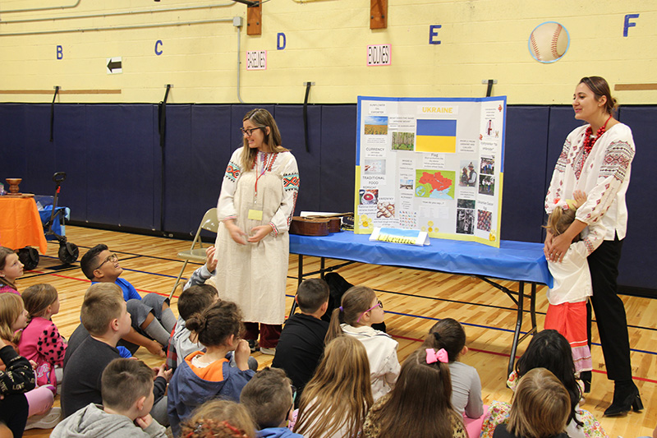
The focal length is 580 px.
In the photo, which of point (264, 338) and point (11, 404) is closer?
point (11, 404)

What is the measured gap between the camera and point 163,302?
3.89m

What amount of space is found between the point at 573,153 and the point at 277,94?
16.6ft

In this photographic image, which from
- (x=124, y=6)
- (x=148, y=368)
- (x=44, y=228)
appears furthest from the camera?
(x=124, y=6)

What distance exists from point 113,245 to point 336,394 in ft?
21.8

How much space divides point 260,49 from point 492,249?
5215 mm

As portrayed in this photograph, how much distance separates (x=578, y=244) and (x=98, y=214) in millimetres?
8030

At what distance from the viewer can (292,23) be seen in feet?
24.9

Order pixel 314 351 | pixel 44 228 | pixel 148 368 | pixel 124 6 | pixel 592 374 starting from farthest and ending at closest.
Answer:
1. pixel 124 6
2. pixel 44 228
3. pixel 592 374
4. pixel 314 351
5. pixel 148 368

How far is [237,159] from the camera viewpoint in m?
4.02

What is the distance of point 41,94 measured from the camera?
9.88m

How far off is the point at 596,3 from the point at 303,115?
11.5 ft

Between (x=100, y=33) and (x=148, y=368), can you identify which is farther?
(x=100, y=33)

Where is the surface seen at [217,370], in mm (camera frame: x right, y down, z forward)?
(-443, 601, 2318)

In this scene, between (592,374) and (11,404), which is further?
(592,374)

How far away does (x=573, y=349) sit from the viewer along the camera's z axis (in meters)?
3.21

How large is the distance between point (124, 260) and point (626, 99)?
585cm

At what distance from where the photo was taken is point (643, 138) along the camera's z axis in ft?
18.7

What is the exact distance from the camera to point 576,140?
11.1 ft

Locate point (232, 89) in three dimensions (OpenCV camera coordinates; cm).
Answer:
(-135, -181, 816)

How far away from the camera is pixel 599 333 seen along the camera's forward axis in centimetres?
318

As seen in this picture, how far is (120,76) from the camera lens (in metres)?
9.07

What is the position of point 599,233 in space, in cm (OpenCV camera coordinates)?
(145, 8, 313)
